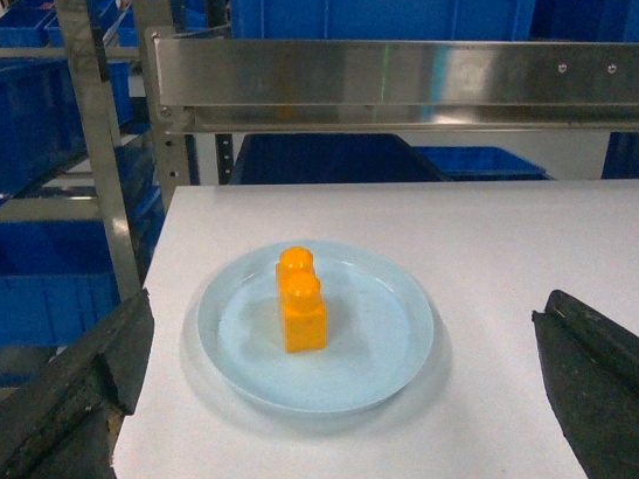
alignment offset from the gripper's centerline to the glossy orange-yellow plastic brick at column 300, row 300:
left 0.008 m, down 0.155 m
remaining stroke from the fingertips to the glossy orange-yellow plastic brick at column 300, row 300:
0.178 m
